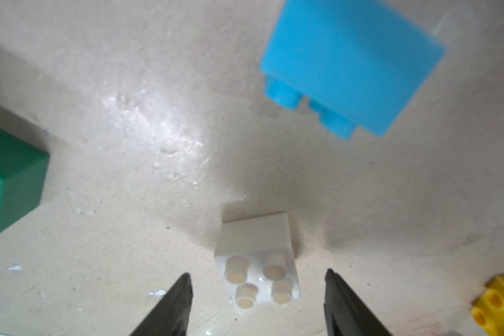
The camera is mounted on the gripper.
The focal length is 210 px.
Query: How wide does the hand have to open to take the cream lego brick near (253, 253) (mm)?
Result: Approximately 32 mm
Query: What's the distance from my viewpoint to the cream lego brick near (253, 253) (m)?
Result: Approximately 0.085 m
